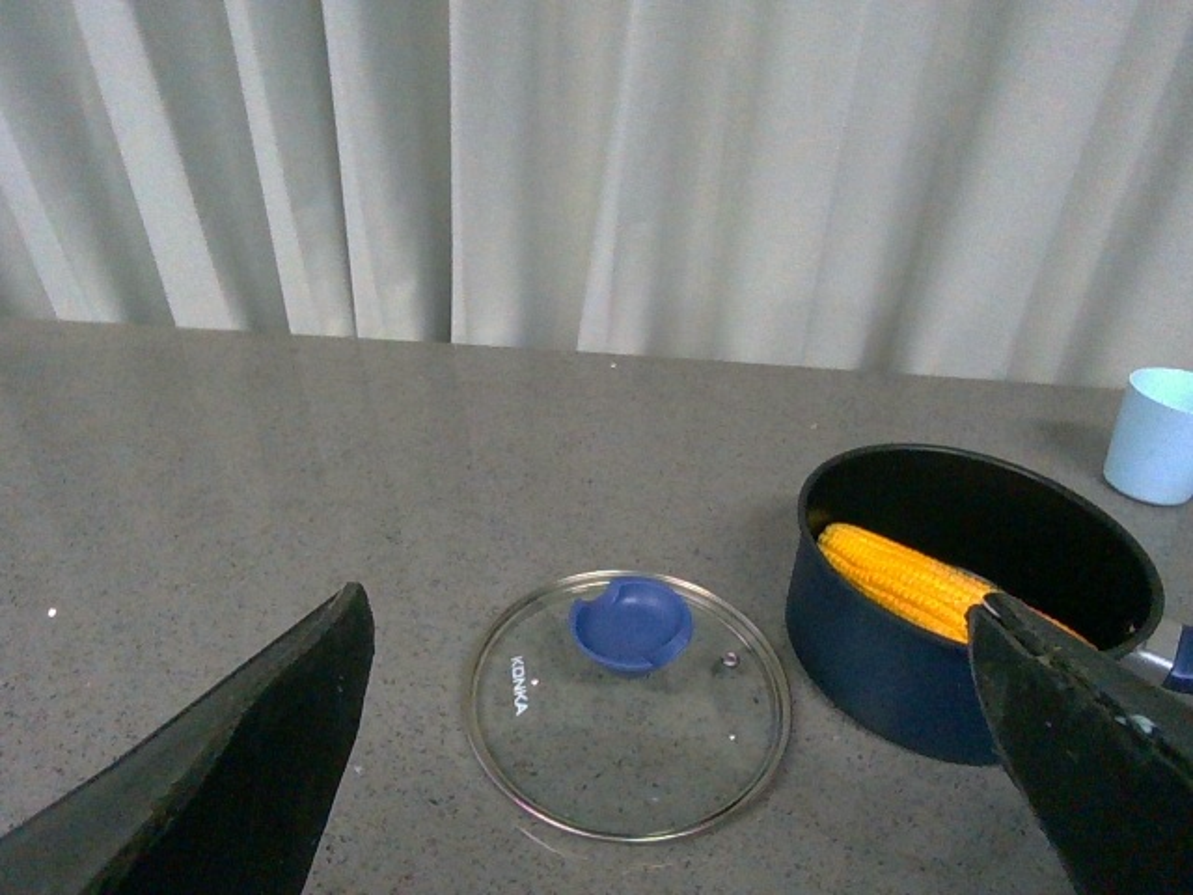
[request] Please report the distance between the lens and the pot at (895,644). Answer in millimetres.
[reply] 331 mm.
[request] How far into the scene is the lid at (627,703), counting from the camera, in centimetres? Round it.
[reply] It's 38 cm away.
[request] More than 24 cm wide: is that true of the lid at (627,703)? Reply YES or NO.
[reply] NO
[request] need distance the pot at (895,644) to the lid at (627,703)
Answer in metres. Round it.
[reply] roughly 0.14 m
